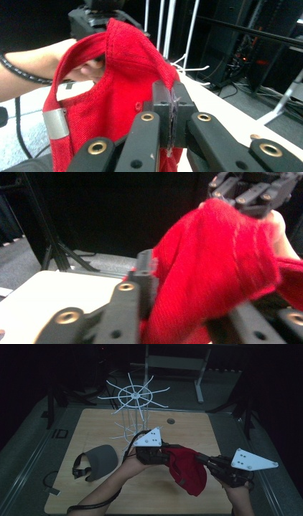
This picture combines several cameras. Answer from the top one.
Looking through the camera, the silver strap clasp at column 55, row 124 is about 4 inches away.
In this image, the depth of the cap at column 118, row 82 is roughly 5 inches.
